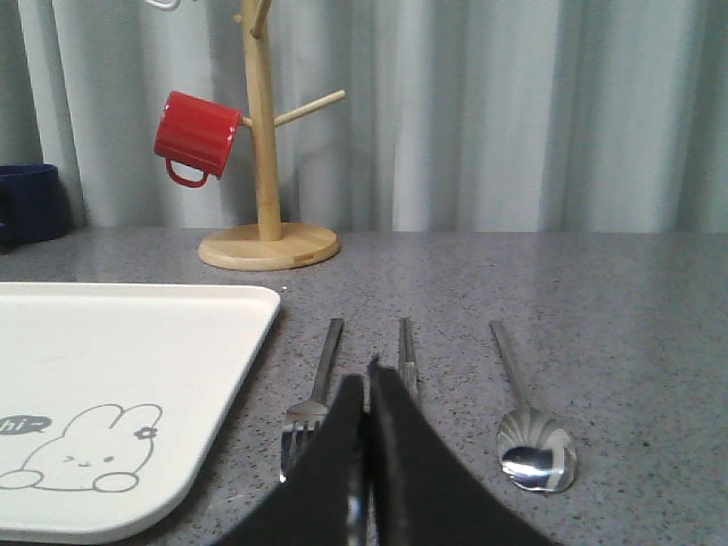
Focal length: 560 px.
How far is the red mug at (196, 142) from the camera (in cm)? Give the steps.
Real size ≈ 6.7 cm
Edges: (158, 130), (229, 153)
Apparent size = √((229 - 158)² + (153 - 130)²) = 75 px
Depth = focal length · real size / apparent size = 560 · 6.7 / 75 = 50.0 cm
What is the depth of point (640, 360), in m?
0.37
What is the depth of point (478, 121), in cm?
64.4
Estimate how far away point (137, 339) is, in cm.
40.4
